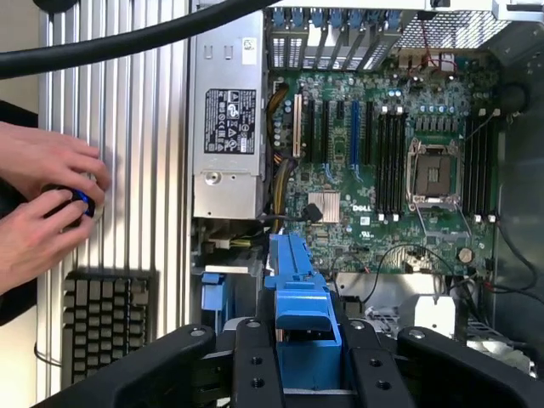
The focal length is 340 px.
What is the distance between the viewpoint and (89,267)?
1.676 feet

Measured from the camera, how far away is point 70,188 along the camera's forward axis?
0.458 meters

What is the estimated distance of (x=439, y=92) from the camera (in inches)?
18.61

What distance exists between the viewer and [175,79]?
0.498 meters

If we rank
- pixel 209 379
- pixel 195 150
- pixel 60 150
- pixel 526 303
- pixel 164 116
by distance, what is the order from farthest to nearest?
pixel 164 116 → pixel 60 150 → pixel 526 303 → pixel 195 150 → pixel 209 379

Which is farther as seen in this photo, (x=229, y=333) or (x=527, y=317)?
(x=527, y=317)

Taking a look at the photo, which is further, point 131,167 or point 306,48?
point 131,167

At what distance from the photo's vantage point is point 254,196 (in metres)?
0.335

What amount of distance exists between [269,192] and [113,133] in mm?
260

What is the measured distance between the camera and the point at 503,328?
45.4 centimetres

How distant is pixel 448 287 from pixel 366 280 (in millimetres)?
125

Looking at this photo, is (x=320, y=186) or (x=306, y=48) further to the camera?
(x=320, y=186)

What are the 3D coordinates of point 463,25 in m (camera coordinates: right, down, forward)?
(0.211, -0.201, 0.363)

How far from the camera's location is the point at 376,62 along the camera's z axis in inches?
17.34

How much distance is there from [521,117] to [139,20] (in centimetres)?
55.2

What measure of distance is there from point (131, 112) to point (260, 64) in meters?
0.267

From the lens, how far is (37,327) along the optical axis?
51.4cm

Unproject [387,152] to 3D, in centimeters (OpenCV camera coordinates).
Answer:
(16.4, -7.8, 47.3)

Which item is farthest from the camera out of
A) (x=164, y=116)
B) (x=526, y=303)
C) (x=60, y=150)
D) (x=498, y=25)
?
(x=164, y=116)

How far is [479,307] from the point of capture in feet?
1.607

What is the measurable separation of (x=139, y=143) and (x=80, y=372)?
1.142 feet

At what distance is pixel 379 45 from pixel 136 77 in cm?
34.8

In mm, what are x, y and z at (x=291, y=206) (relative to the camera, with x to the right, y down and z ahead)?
(29, -2, 483)
